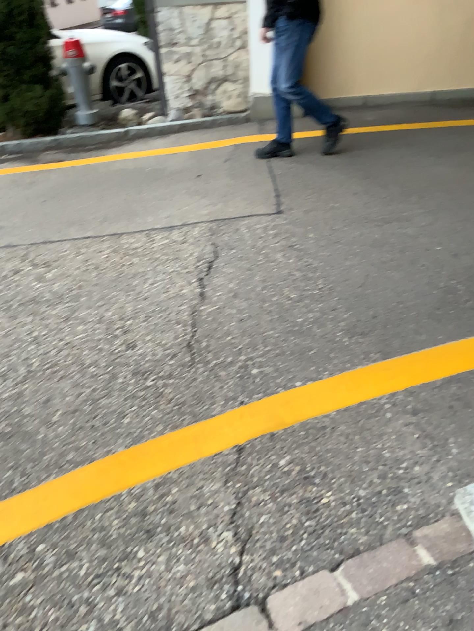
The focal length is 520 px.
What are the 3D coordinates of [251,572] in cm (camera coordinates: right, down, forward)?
(4, 67, 133)

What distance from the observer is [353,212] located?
3.07 metres

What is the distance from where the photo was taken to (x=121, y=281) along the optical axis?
2.66 meters

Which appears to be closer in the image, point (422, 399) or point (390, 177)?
point (422, 399)

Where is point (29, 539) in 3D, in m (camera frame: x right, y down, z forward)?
(-0.57, 0.64, 1.45)

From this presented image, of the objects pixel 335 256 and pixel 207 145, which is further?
pixel 207 145

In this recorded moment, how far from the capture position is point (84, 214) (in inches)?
140

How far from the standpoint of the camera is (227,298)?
240cm

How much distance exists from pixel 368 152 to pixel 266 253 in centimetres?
176

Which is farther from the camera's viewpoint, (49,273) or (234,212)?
(234,212)

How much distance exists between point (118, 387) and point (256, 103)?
3.71 metres

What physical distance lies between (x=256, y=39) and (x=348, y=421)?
4.09m

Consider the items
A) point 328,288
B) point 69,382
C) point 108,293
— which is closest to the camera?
point 69,382

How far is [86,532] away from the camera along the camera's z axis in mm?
1470

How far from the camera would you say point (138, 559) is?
4.55 feet

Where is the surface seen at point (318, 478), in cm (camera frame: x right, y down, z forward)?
(24, 50, 154)

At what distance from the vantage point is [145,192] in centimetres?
377

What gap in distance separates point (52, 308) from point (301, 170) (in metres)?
2.07

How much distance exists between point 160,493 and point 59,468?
0.36m

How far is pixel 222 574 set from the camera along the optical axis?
133 cm

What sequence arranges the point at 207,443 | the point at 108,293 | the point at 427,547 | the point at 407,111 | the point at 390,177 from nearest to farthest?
the point at 427,547 < the point at 207,443 < the point at 108,293 < the point at 390,177 < the point at 407,111

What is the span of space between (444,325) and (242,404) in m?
0.88

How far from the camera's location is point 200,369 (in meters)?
2.02
